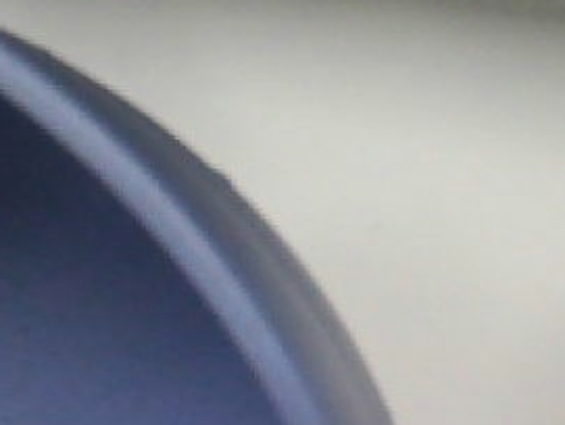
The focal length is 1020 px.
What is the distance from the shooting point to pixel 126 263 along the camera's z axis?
149 millimetres

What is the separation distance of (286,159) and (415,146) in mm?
49

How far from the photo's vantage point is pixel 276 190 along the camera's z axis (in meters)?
0.357

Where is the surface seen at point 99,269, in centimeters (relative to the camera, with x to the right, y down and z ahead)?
(-2.6, 0.8, 15.1)

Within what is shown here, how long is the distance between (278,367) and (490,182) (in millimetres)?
211

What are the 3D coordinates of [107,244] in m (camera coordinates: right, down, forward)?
(-0.024, 0.005, 0.149)

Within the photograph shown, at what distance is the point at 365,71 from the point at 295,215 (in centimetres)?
5.8

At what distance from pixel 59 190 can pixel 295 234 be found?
212mm

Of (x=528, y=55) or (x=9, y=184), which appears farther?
(x=528, y=55)

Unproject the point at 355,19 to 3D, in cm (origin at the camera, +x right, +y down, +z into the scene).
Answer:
(2.3, -6.1, 32.7)

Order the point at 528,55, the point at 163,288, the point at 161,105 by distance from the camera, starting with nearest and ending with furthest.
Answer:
the point at 163,288, the point at 528,55, the point at 161,105

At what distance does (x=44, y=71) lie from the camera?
13.3cm

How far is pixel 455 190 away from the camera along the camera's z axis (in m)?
0.321

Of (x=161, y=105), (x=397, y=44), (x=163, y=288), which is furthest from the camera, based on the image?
(x=161, y=105)

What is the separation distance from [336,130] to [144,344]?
197 mm

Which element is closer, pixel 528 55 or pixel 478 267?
pixel 528 55

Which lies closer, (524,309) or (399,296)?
(524,309)

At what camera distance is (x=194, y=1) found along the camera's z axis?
14.04 inches

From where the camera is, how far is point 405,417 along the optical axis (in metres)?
0.350

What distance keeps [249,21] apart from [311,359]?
0.798ft

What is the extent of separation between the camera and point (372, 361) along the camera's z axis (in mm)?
352

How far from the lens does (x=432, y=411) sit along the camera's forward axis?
34.4 centimetres

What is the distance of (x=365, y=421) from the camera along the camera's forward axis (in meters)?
0.116
